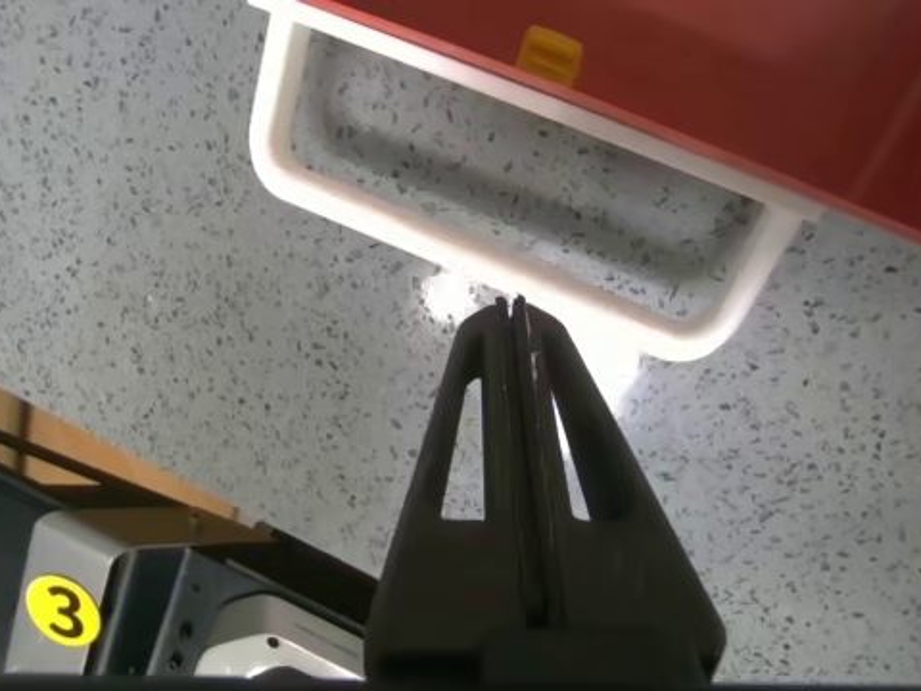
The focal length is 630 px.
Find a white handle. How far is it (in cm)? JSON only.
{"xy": [676, 338], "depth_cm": 17.1}
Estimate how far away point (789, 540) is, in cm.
22.7
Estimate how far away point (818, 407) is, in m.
0.209
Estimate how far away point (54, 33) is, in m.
0.227
